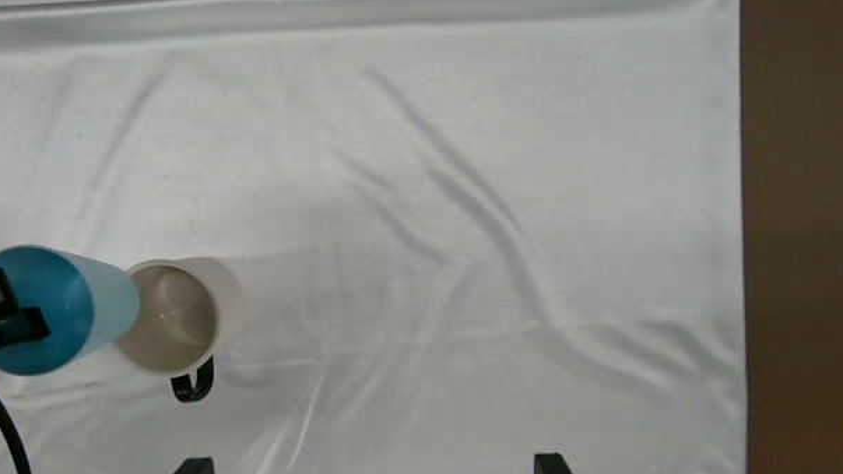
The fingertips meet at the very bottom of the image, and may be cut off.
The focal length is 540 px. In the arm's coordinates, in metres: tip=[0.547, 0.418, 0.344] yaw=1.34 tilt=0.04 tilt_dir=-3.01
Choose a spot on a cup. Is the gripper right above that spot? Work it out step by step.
Cup: pixel (88, 299)
Spot straight below the gripper: (403, 299)
Error right in the image: about -0.161 m
Error up in the image: about 0.034 m
Image right, in the arm's axes = (cos(yaw), sin(yaw)) = (cos(1.34), sin(1.34)) = (0.229, 0.973)
Image up, in the arm's axes = (-sin(yaw), cos(yaw)) = (-0.973, 0.229)
Move = error right * image right + error up * image up = -0.161 * (0.229, 0.973) + 0.034 * (-0.973, 0.229) = (-0.070, -0.149) m
Target = tip + move = (0.547, 0.418) + (-0.070, -0.149) = (0.477, 0.269) m
Length of the move = sqrt((-0.070)^2 + (-0.149)^2) = 0.165 m
Lined up (within 0.02 m)? 0.165 >= 0.02, so no
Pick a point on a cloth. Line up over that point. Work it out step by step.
Cloth: pixel (463, 183)
Spot straight below the gripper: (403, 299)
Error right in the image: about 0.058 m
Error up in the image: about 0.107 m
Image right, in the arm's axes = (cos(yaw), sin(yaw)) = (cos(1.34), sin(1.34)) = (0.229, 0.973)
Image up, in the arm's axes = (-sin(yaw), cos(yaw)) = (-0.973, 0.229)
Move = error right * image right + error up * image up = 0.058 * (0.229, 0.973) + 0.107 * (-0.973, 0.229) = (-0.091, 0.081) m
Target = tip + move = (0.547, 0.418) + (-0.091, 0.081) = (0.456, 0.499) m
Length of the move = sqrt((-0.091)^2 + 0.081^2) = 0.122 m
Lined up already (within 0.02 m)? 0.122 >= 0.02, so no
